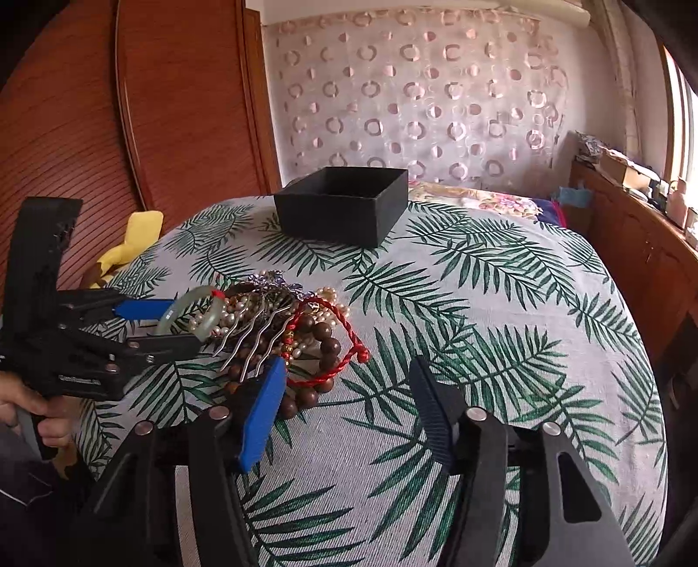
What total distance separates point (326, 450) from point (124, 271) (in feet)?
1.37

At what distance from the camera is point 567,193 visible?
1168 millimetres

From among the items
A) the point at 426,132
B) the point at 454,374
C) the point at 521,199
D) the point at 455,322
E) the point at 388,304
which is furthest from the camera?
the point at 426,132

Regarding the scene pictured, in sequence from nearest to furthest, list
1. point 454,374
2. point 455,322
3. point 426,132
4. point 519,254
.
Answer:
point 454,374, point 455,322, point 519,254, point 426,132

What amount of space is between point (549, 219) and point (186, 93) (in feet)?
5.46

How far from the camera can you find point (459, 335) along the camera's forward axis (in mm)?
179

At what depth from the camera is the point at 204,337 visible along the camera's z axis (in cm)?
16.6

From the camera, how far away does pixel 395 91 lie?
5.073ft

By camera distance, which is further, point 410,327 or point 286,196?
point 286,196

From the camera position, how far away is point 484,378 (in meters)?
0.15

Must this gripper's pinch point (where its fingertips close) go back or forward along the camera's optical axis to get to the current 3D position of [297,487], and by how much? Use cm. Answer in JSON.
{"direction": "back", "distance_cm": 1.8}

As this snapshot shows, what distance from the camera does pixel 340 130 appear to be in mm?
1879

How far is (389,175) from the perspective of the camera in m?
0.33

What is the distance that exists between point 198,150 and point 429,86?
160.6 cm

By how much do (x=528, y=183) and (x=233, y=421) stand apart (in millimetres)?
2254

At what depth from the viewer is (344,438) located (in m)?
0.13

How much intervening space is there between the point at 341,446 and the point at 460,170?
212.8 cm

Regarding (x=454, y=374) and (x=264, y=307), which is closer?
(x=454, y=374)

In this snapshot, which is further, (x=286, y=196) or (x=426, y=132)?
(x=426, y=132)

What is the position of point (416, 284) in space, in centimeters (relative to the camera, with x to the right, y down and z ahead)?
(5.9, -0.9, 22.8)

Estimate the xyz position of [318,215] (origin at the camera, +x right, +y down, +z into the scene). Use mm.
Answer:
(-32, -85, 280)

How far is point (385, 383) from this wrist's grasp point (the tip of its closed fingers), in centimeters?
4.0

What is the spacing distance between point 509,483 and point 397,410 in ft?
0.26

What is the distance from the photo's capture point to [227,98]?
0.92 m

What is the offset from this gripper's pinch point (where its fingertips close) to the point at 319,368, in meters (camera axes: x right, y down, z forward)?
(-0.019, 0.012, 0.041)

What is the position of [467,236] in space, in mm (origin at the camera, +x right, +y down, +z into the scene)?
(140, -67, 287)

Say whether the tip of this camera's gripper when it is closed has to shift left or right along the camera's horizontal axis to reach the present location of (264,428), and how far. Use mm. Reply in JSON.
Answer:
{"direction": "left", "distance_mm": 29}
